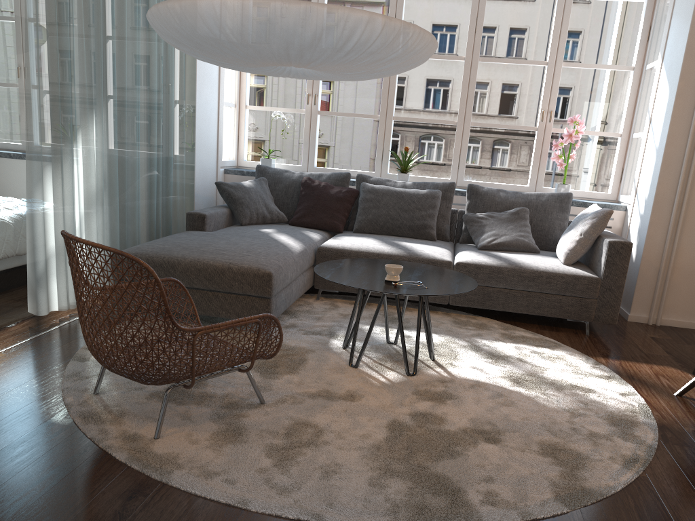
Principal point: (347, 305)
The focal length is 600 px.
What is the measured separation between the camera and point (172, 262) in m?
3.36

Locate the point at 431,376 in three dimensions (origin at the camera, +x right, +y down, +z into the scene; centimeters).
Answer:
(42, 36, 303)

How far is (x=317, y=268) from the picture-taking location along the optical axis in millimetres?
3097

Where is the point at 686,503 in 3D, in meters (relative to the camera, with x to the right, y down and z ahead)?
(1.17, 0.68, 2.07)

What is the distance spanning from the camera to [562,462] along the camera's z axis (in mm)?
2278

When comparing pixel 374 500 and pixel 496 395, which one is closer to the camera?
pixel 374 500

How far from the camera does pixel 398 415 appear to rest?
2.56 metres

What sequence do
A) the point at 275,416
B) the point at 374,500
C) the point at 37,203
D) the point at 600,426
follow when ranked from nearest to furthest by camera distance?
the point at 374,500 < the point at 275,416 < the point at 600,426 < the point at 37,203

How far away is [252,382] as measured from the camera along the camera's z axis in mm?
2488

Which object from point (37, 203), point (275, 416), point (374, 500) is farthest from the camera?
point (37, 203)

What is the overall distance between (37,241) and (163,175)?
4.59ft

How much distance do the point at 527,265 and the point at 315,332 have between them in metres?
1.53

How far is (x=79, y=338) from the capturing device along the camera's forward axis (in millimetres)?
3173

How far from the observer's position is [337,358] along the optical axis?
3.17 metres

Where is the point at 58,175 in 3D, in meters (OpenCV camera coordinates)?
(-1.53, -0.69, 3.17)

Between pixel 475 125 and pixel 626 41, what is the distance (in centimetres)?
5162

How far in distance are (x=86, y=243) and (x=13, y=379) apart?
0.98 m

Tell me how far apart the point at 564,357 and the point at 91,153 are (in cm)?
297

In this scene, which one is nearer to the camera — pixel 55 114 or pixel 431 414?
pixel 431 414

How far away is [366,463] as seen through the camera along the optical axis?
7.04ft

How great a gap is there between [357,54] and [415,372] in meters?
1.53

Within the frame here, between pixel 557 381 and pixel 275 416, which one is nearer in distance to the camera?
pixel 275 416

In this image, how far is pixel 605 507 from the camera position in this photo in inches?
79.0
